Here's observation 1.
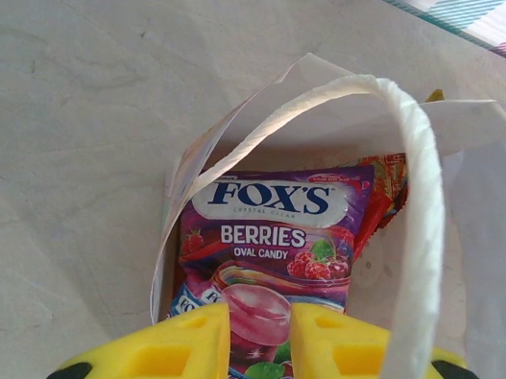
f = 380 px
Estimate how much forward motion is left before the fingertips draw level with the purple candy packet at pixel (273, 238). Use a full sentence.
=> The fingertips would draw even with the purple candy packet at pixel (273, 238) after a forward move of 11.6 cm.
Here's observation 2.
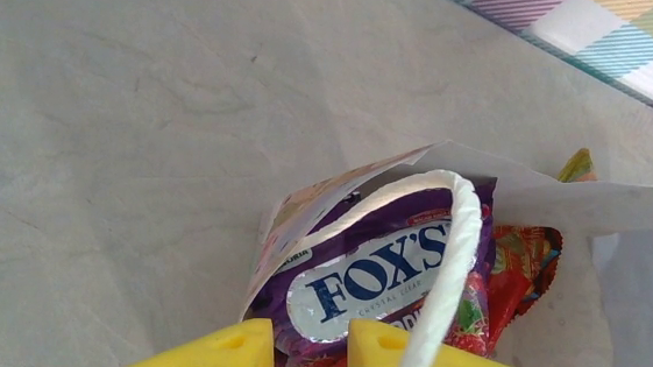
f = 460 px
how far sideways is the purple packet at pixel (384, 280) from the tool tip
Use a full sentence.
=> The left-right offset of the purple packet at pixel (384, 280) with respect to the end effector is 3.6 cm right.
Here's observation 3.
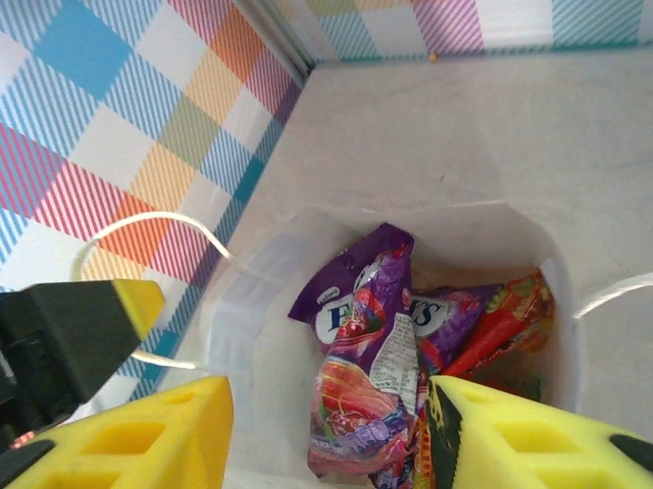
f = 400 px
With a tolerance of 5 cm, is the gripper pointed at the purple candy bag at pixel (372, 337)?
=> No.
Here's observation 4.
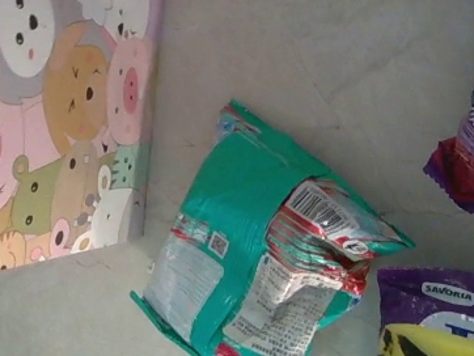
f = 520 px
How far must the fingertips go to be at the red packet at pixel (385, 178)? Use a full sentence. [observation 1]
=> The red packet at pixel (385, 178) lies roughly 18.7 cm from the fingertips.
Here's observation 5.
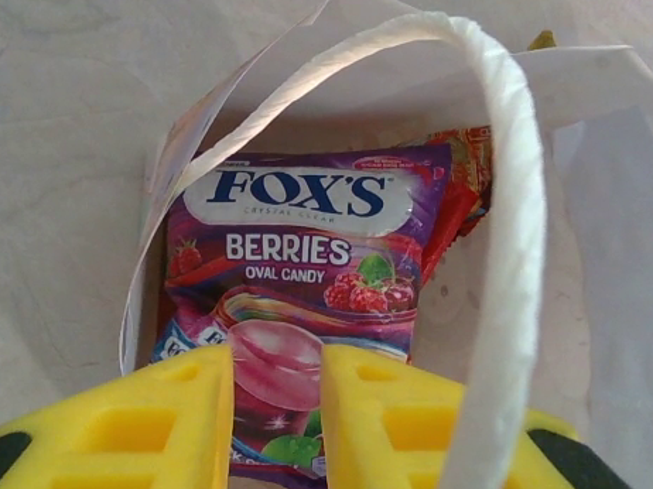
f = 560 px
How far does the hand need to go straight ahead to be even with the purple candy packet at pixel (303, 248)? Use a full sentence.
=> The gripper's remaining advance to be level with the purple candy packet at pixel (303, 248) is 11.7 cm.
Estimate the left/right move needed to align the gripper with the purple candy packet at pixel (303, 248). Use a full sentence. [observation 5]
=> The side offset from the fingertips to the purple candy packet at pixel (303, 248) works out to 1.1 cm right.
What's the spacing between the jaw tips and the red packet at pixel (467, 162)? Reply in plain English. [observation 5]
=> Distance from the fingertips to the red packet at pixel (467, 162): 18.7 cm.
